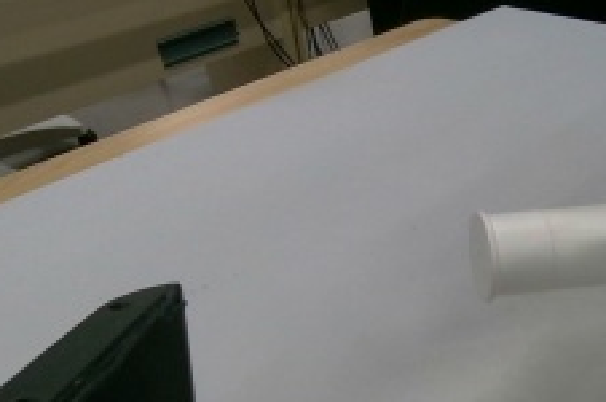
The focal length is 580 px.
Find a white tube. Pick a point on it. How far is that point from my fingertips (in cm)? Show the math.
Where the fingertips would meet: pixel (431, 312), depth: about 11.4 cm
White tube: pixel (545, 250), depth: about 16.1 cm
Ahead = object depth - fingertip depth = 16.1 - 11.4 = 4.7 cm
Right of the fingertips: about 3.6 cm
Down from the fingertips: about -1.4 cm
Total distance = sqrt(ahead^2 + right^2 + down^2) = sqrt(4.7^2 + 3.6^2 + (-1.4)^2) = 6.1 cm
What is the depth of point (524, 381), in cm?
20.8
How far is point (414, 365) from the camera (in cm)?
22.0
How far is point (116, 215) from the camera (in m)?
0.330
